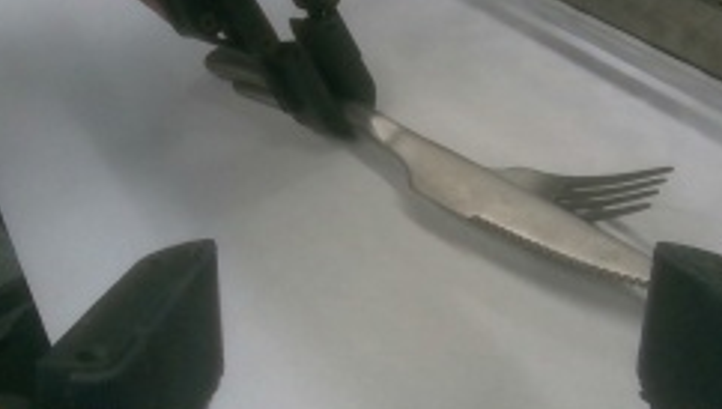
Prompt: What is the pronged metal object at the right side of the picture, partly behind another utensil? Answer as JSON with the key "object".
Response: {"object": "fork"}

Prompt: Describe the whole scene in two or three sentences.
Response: A dark gripper at the top is holding a metal knife and fork together by their handles above a plain white surface. Two dark gripper jaws stick into view at the lower left and lower right. The picture is somewhat blurry.

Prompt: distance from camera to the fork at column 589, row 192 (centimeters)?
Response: 21.3 centimeters

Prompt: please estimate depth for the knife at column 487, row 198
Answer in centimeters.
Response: 21.0 centimeters

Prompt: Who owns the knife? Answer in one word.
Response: Unknown

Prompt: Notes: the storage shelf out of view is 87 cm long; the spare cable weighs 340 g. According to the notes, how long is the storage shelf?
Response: 87 cm long

